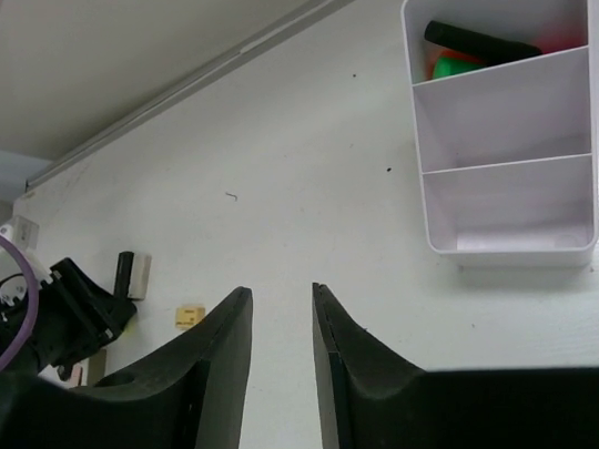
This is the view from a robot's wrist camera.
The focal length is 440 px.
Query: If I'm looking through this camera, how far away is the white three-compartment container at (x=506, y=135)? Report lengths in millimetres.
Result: 316 millimetres
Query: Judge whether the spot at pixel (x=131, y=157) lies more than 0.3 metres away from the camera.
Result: yes
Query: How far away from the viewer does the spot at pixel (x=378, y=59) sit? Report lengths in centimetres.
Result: 43 centimetres
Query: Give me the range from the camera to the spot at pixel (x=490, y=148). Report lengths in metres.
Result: 0.33 metres
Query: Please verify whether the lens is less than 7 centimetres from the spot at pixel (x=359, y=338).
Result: no
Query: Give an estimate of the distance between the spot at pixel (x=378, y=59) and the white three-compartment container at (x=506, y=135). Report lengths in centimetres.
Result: 17 centimetres
